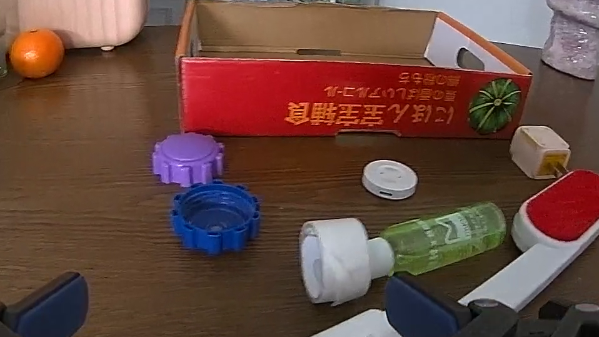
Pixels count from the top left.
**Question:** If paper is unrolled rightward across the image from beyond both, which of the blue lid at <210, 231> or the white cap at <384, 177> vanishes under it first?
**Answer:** the blue lid

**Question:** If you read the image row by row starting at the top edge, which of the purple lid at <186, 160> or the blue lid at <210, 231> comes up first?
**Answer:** the purple lid

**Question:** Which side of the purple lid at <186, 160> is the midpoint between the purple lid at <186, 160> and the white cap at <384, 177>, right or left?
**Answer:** right

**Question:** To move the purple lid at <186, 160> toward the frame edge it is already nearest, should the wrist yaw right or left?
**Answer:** right

